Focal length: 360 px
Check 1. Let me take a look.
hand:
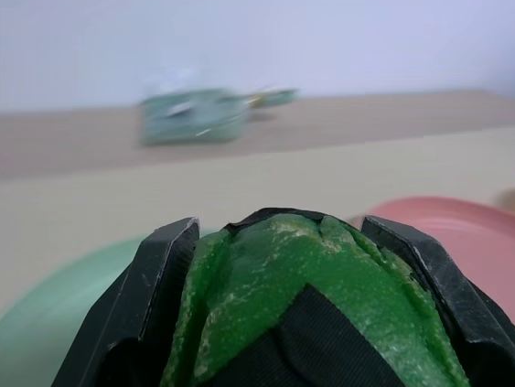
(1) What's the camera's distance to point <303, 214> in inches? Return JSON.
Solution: {"result_in": 3.4}
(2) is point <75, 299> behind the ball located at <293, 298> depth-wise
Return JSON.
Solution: {"result": true}
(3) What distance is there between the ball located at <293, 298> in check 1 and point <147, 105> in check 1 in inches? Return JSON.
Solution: {"result_in": 20.8}
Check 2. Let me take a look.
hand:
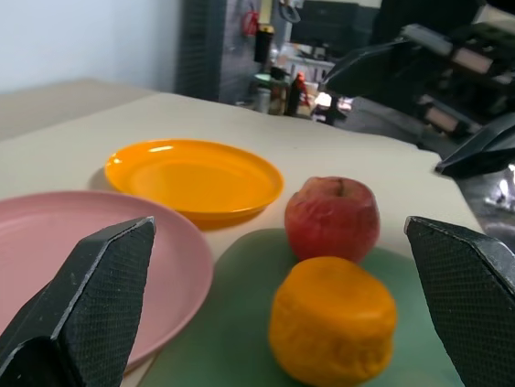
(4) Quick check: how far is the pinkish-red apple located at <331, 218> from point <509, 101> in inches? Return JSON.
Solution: {"result_in": 5.2}
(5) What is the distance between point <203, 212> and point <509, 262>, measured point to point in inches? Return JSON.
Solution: {"result_in": 11.2}
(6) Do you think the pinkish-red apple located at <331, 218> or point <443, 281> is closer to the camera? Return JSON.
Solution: {"result": "point <443, 281>"}
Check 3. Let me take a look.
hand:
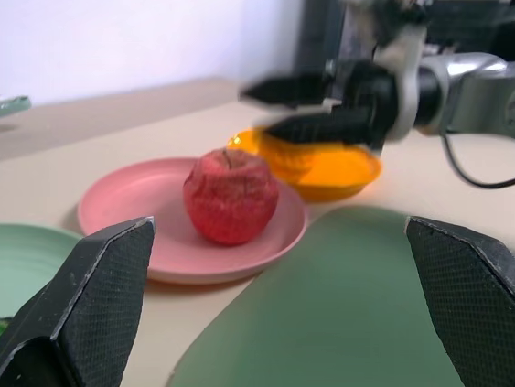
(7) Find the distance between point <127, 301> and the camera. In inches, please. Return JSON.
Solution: {"result_in": 3.1}
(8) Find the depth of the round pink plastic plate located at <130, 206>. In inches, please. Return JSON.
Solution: {"result_in": 13.3}
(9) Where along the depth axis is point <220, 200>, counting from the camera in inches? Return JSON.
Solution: {"result_in": 11.2}
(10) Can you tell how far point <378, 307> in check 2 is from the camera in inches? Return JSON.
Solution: {"result_in": 7.5}
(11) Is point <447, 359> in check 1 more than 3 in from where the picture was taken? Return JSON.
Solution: {"result": false}
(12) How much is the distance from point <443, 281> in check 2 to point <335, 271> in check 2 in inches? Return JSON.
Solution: {"result_in": 5.0}
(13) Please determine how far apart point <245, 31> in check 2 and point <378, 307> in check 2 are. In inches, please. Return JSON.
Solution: {"result_in": 46.9}
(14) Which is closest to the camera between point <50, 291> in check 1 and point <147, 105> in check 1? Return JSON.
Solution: {"result": "point <50, 291> in check 1"}
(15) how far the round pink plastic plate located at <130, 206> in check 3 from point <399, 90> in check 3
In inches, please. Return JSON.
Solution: {"result_in": 9.9}
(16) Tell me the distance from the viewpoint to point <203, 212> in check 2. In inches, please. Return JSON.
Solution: {"result_in": 13.2}
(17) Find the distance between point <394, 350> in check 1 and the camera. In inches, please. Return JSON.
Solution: {"result_in": 2.2}
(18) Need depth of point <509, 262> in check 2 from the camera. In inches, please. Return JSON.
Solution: {"result_in": 2.8}
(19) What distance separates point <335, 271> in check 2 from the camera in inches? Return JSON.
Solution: {"result_in": 8.3}
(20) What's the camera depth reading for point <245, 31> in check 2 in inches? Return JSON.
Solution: {"result_in": 47.7}
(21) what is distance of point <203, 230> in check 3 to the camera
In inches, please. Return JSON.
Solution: {"result_in": 11.8}
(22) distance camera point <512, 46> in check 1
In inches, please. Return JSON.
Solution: {"result_in": 33.6}
